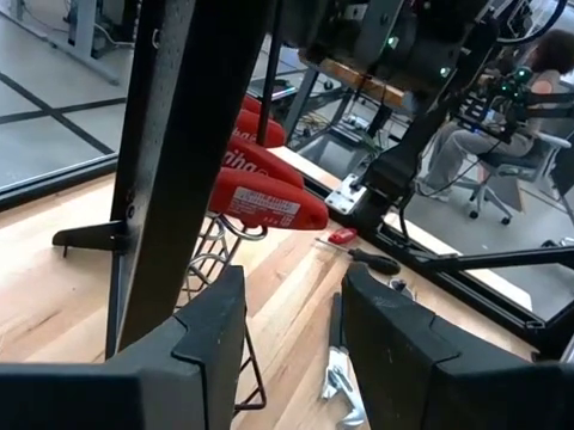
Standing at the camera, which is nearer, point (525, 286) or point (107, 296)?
point (107, 296)

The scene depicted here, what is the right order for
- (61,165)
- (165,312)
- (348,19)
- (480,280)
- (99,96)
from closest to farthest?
1. (165,312)
2. (348,19)
3. (480,280)
4. (61,165)
5. (99,96)

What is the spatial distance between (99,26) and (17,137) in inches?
60.90

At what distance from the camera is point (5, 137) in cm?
180.9

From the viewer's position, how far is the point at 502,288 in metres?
0.78

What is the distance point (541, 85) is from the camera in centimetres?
174.0

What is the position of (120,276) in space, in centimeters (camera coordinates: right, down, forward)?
(-19.2, 7.1, 43.2)

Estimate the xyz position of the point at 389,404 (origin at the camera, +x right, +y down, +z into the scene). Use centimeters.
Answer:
(2.0, 3.7, 7.5)

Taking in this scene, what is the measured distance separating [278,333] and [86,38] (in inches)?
120.24

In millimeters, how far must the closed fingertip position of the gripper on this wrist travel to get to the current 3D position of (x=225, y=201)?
82

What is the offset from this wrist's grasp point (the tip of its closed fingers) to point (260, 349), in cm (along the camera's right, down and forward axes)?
(-3.4, 13.6, 33.5)

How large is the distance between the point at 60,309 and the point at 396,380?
40.3cm

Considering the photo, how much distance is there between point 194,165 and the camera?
0.12 metres

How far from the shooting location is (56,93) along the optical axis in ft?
7.65

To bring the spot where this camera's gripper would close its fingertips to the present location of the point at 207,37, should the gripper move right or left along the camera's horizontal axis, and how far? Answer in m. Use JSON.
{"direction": "left", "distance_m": 0.023}

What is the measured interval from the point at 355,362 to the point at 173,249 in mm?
76

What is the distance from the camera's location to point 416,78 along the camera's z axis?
334 millimetres

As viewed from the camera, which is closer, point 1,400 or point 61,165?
point 1,400

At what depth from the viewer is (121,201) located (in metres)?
0.44

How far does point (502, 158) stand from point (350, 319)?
3.57 meters

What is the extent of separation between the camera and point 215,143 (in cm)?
11.6

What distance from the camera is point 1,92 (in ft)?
6.89

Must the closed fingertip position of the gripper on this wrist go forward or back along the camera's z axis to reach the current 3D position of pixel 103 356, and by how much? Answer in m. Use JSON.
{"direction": "forward", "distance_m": 0.251}

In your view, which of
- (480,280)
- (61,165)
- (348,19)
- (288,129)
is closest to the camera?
(348,19)

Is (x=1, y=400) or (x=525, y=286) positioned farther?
(x=525, y=286)

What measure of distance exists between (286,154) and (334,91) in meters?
1.82

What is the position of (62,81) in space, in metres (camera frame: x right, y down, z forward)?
(-1.501, -0.894, 2.484)
